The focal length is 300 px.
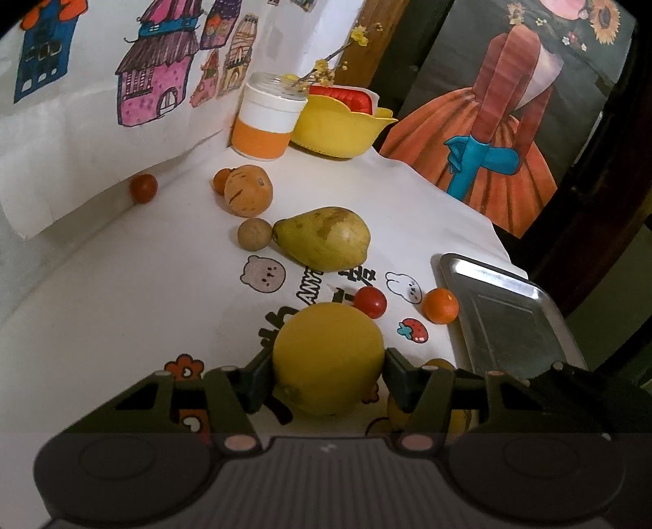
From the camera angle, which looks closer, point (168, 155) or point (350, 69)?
point (168, 155)

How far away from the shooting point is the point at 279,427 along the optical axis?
14.3cm

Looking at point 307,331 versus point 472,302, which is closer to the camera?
point 307,331

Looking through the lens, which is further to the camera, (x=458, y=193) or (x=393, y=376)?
(x=458, y=193)

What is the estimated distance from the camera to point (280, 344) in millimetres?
134

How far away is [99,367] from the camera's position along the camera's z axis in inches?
4.73

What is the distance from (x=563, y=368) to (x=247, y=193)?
26.2cm

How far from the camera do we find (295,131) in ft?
1.36

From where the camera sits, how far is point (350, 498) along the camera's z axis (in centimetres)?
4.3

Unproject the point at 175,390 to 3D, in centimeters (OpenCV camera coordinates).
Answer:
(-4.9, 3.4, 8.3)

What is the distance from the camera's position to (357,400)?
0.437 feet

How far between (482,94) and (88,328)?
93.6 cm

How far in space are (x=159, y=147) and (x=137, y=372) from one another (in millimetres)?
178

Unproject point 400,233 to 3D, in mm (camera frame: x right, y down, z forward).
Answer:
(87, -59, 357)

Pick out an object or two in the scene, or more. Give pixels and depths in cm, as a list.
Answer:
- shiny rectangular metal tray [505, 309]: 31.3 cm
- glossy tomato [369, 302]: 21.7 cm
- printed cloth [122, 304]: 15.2 cm
- speckled green pear [324, 239]: 21.6 cm
- small orange [440, 304]: 24.5 cm

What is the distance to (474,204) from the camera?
2.842ft

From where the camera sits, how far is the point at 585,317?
651 millimetres

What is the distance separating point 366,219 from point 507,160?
704 mm
